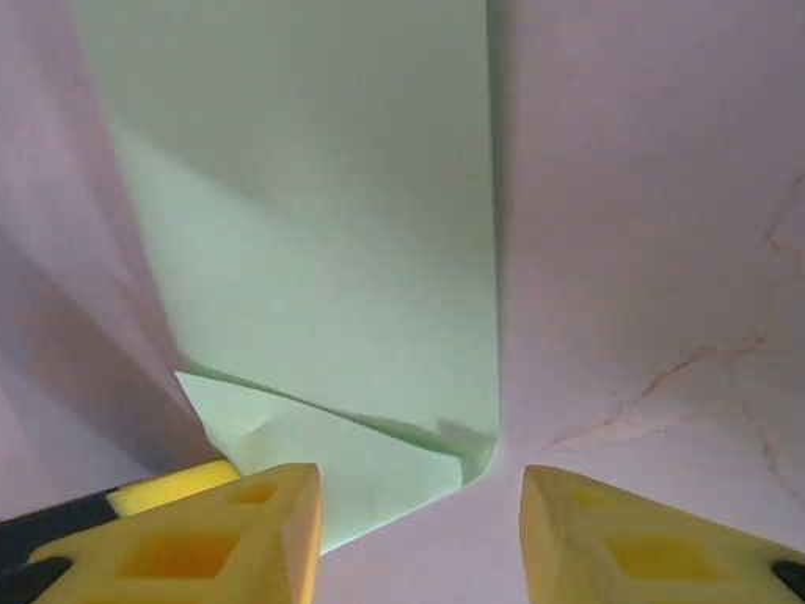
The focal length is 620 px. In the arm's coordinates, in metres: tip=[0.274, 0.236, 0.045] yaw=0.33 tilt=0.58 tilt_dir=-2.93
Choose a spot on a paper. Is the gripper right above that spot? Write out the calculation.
Paper: at (292, 82)
Spot straight below the gripper: (512, 394)
Gap right in the image ≈ -0.050 m
Gap up in the image ≈ 0.055 m
Image right, in the arm's axes = (cos(yaw), sin(yaw)) = (cos(0.33), sin(0.33)) = (0.946, 0.324)
Image up, in the arm's axes = (-sin(yaw), cos(yaw)) = (-0.324, 0.946)
Move = gap right × image right + gap up × image up = -0.050 × (0.946, 0.324) + 0.055 × (-0.324, 0.946) = (-0.065, 0.036) m
Target = tip + move = (0.274, 0.236) + (-0.065, 0.036) = (0.209, 0.272) m
Length of the move = √((-0.065)² + 0.036²) = 0.074 m
Lined up (within 0.02 m)? 0.074 ≥ 0.02, so no
